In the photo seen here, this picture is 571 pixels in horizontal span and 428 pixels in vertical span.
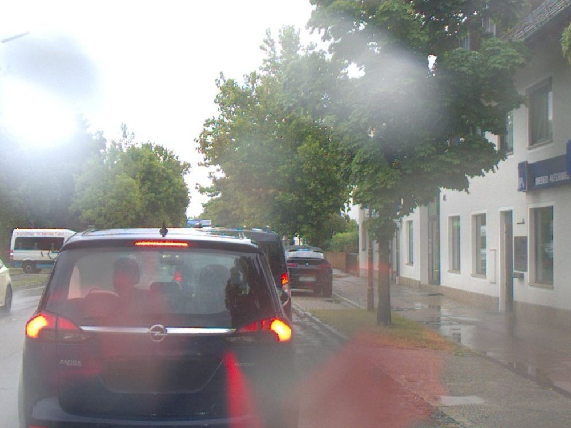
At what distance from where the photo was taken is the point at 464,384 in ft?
35.2

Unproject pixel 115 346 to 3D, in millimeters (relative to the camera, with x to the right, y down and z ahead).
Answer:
(-979, 726, 5246)

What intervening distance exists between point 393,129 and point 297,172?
87.2 ft

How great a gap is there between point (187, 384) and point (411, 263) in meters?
31.0

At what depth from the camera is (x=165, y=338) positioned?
5304 millimetres

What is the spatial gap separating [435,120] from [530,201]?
4.09m

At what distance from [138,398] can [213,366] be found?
0.47 metres

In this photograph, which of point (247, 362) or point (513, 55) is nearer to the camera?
point (247, 362)

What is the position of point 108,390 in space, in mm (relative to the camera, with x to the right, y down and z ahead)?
(-1018, 967, 5226)

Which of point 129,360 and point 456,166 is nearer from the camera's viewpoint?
point 129,360

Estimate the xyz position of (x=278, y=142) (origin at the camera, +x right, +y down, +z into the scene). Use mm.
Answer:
(-369, -3348, 45452)

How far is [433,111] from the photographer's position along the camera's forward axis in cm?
1808

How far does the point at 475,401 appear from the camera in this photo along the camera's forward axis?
9635 millimetres

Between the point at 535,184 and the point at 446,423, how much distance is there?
1251 cm

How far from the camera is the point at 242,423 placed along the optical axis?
525 cm

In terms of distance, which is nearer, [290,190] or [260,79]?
[290,190]

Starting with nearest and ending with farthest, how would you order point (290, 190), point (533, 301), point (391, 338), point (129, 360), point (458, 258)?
1. point (129, 360)
2. point (391, 338)
3. point (533, 301)
4. point (458, 258)
5. point (290, 190)

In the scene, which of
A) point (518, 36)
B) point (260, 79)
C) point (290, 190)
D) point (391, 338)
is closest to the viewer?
point (391, 338)

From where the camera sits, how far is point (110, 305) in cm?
531

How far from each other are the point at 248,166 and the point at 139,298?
41.8m

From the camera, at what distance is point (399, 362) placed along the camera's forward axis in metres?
12.6

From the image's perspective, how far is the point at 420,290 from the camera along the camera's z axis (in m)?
33.7

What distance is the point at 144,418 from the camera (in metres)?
5.20
